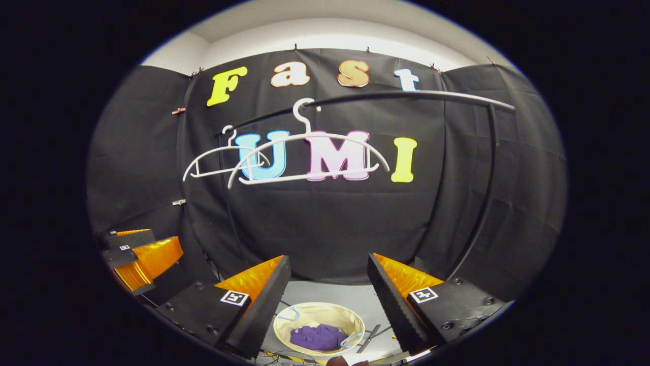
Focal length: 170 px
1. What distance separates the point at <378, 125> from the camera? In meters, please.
About 0.839 meters from the camera.
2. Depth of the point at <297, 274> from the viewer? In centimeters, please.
About 109.6 centimeters.
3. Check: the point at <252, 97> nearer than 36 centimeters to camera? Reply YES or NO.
NO
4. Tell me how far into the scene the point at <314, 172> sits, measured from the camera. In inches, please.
The depth is 34.6 inches.
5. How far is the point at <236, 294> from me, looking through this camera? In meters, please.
I'd estimate 0.066 meters.
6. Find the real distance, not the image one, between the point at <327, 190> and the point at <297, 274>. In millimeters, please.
Straight line: 805 millimeters.
